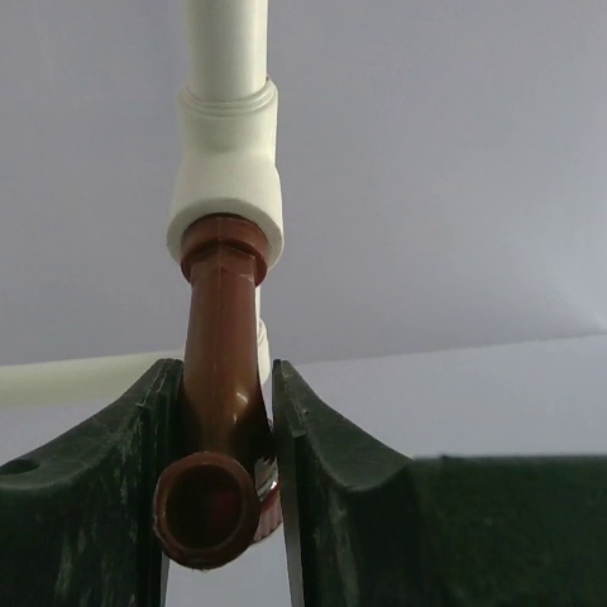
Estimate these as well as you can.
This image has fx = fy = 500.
The estimated depth of the copper faucet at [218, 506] from the camera is 96 millimetres.
